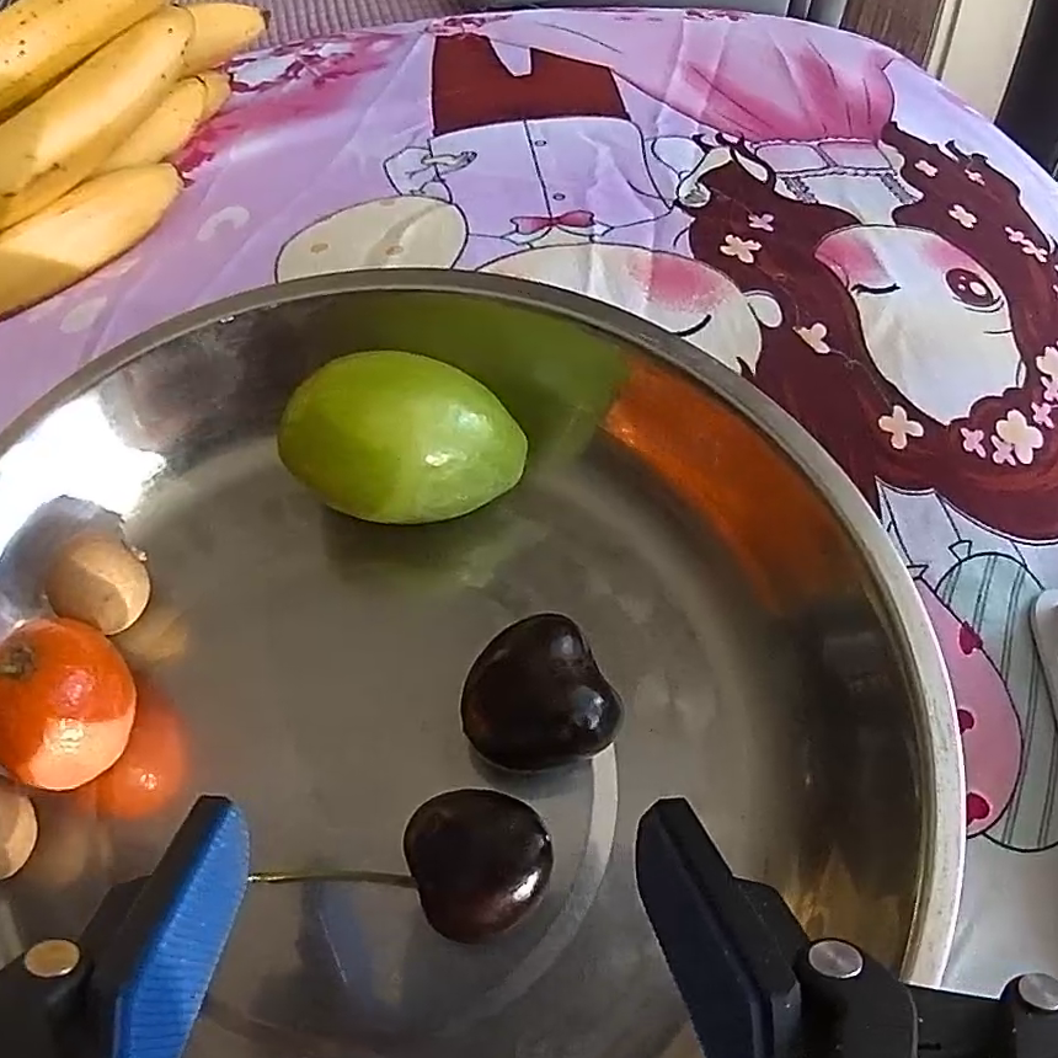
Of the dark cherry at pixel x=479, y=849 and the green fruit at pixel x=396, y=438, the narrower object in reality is the dark cherry.
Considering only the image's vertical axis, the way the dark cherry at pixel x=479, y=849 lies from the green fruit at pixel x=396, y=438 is down.
